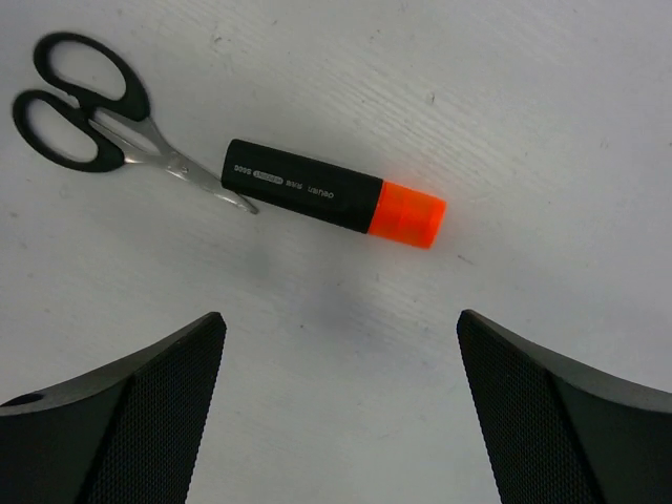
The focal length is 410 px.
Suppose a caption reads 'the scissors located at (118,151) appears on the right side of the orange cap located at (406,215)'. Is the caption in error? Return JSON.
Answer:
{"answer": "yes"}
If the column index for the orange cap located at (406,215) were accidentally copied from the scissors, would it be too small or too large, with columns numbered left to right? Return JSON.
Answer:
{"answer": "too small"}
